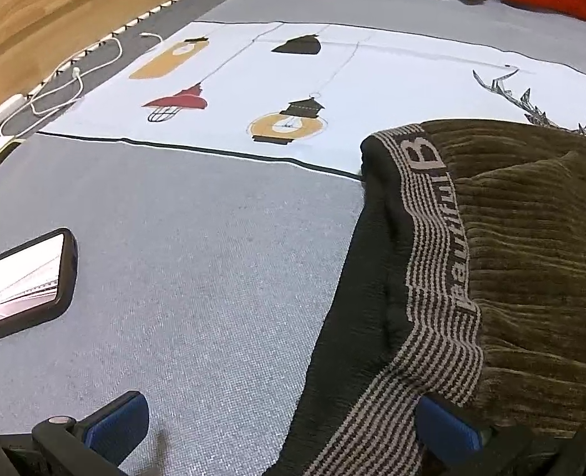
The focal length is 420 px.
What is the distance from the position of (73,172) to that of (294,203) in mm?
205

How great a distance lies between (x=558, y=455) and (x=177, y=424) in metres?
0.151

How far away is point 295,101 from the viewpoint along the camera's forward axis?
340 millimetres

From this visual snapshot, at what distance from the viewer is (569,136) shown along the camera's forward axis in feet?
0.819

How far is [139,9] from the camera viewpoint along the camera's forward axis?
0.657 meters

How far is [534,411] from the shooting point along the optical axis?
0.129 meters

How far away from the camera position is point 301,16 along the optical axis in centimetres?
51.6

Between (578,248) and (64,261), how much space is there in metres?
0.305

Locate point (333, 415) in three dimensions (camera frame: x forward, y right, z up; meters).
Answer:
(0.137, 0.014, -0.062)

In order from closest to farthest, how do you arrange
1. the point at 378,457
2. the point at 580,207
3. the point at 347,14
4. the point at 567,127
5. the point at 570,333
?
1. the point at 378,457
2. the point at 570,333
3. the point at 580,207
4. the point at 567,127
5. the point at 347,14

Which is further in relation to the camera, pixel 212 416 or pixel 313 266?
pixel 313 266

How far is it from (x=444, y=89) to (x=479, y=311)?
0.239 meters

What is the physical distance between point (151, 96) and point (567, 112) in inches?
15.70

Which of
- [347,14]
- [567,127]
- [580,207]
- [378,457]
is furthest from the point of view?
[347,14]

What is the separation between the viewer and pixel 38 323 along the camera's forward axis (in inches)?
8.44

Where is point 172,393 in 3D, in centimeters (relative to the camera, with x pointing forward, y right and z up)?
(17.6, -5.6, -7.0)

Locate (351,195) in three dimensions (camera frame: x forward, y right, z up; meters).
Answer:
(0.250, 0.035, 0.026)

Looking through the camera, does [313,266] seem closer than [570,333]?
No

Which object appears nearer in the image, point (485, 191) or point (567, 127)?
point (485, 191)

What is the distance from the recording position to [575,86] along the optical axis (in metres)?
0.337

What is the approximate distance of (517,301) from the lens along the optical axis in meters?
0.174

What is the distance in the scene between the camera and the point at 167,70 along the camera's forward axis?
44.3 cm

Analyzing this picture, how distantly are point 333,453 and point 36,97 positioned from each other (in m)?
0.593
